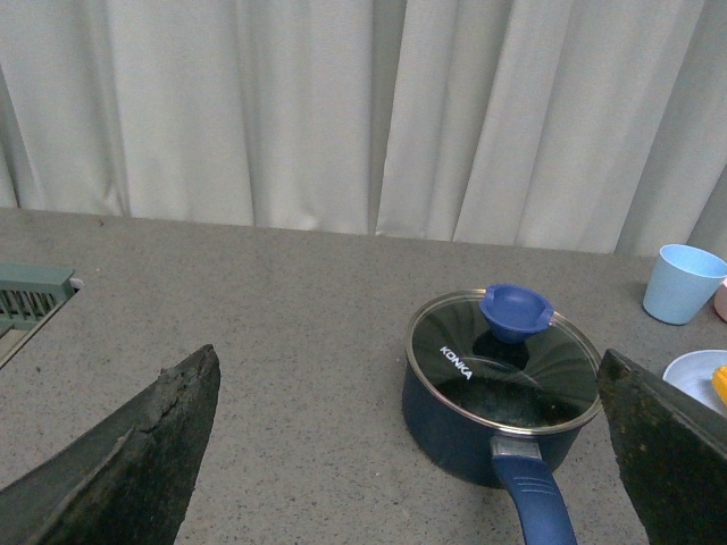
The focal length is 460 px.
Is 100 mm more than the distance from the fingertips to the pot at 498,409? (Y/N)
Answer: N
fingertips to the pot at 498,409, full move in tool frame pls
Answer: 90 mm right / 184 mm down / 164 mm forward
